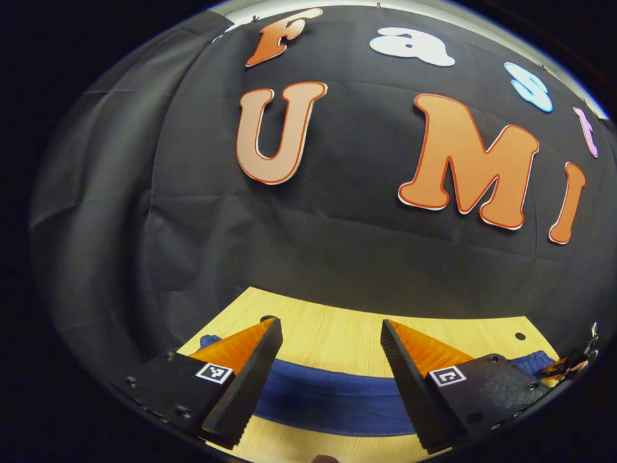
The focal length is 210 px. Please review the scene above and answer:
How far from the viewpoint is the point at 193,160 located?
0.534 m

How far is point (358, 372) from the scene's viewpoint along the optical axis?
0.357 m

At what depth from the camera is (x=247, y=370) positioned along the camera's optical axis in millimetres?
80

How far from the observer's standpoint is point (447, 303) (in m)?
0.493

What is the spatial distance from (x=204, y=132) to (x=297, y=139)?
32.0 cm

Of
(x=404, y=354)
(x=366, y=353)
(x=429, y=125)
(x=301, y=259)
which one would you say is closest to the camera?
(x=404, y=354)

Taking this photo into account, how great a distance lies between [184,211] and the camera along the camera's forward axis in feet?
1.939

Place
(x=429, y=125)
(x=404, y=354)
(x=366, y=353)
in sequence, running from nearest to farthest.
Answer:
(x=404, y=354) → (x=429, y=125) → (x=366, y=353)

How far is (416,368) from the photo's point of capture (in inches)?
2.88

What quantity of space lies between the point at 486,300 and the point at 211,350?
2.396ft

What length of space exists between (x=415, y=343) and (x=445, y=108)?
1.646ft

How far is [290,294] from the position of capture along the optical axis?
636 mm

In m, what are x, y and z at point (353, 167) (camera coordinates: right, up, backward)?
(0.098, 0.164, -0.433)

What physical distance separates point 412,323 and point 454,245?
33.0cm

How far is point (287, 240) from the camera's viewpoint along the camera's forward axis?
56.2cm

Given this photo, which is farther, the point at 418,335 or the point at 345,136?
the point at 345,136

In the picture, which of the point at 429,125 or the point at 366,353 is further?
the point at 366,353

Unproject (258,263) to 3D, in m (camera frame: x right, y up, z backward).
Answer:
(-0.157, -0.111, -0.623)

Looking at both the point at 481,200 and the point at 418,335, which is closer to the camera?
the point at 418,335

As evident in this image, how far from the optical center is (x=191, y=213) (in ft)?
1.956

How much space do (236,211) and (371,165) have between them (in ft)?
1.299

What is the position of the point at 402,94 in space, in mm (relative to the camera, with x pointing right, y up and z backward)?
(198, 360, -335)

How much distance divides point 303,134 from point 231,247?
0.435m
